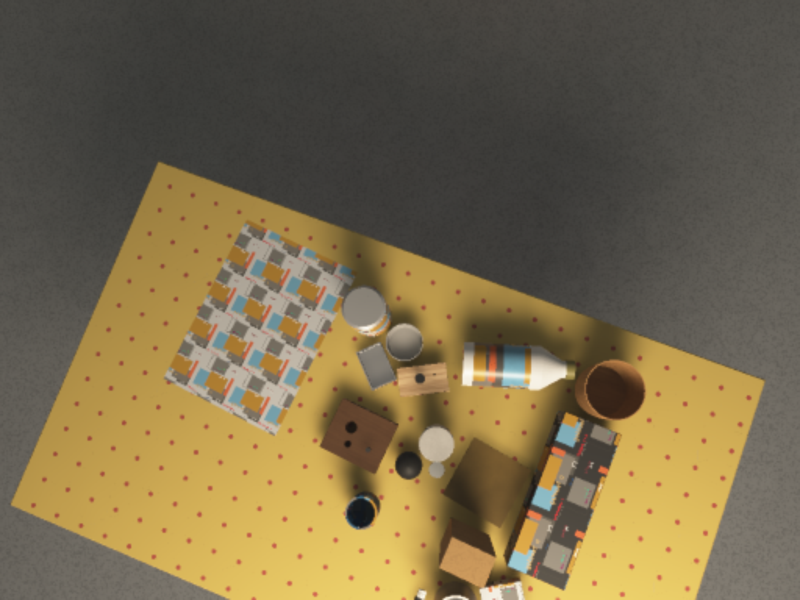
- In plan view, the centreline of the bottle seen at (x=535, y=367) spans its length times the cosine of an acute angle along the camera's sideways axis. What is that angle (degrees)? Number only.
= 4
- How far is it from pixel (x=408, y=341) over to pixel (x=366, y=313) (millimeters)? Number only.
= 133
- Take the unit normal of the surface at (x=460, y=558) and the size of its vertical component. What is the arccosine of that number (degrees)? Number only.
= 0
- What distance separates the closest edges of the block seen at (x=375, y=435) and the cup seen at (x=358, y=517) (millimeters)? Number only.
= 31
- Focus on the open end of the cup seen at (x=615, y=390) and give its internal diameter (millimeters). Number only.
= 84
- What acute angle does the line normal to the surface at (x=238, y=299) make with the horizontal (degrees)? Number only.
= 90
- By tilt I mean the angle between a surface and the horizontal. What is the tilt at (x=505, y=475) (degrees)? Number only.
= 0
